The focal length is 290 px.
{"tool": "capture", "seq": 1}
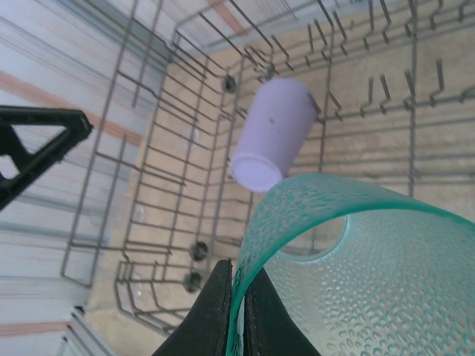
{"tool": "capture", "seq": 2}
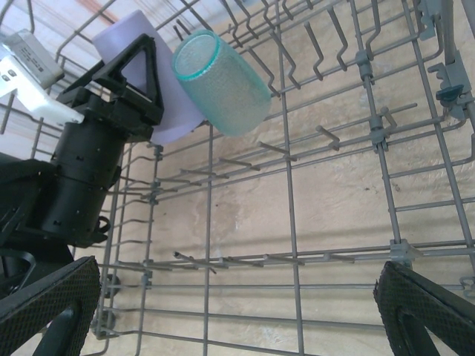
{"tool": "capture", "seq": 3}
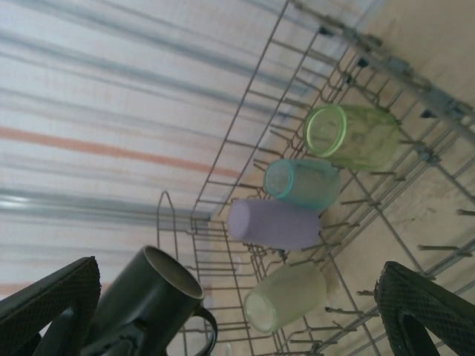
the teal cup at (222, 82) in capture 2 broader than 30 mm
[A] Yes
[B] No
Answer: [A]
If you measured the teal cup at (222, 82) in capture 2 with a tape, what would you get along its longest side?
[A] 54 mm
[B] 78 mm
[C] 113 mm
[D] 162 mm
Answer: [C]
